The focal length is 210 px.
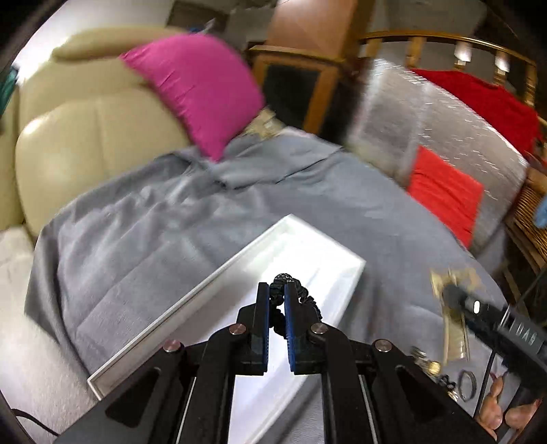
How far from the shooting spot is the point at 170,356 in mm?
60

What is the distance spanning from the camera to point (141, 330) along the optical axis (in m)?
0.19

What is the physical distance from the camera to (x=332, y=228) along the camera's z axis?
41.1 centimetres

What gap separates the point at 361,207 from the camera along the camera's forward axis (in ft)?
1.79

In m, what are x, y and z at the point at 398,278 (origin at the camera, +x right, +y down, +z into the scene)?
(0.247, 0.086, 0.352)

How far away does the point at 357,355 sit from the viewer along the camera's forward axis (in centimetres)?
6.5

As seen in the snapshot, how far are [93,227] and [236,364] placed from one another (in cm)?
36.1

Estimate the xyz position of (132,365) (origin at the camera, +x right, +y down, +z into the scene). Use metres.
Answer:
(-0.139, 0.130, 0.143)

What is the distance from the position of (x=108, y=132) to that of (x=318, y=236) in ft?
1.55

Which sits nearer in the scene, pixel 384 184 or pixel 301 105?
pixel 384 184

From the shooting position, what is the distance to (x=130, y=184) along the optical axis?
35.1 centimetres

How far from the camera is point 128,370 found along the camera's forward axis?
13.8cm

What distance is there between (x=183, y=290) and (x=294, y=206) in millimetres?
287

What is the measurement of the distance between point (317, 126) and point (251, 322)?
2.990ft

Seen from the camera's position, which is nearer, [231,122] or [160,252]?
[160,252]

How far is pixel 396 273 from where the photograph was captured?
1.181ft

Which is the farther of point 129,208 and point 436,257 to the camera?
point 436,257

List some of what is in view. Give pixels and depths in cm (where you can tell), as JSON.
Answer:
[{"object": "cream sofa", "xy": [79, 126]}, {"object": "grey cloth", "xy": [144, 239], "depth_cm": 27.8}, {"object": "silver bag", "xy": [438, 123]}, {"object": "silver ring", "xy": [467, 385]}, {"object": "black coiled hair tie", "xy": [304, 297]}, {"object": "pink cushion", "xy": [202, 89], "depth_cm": 38.0}]
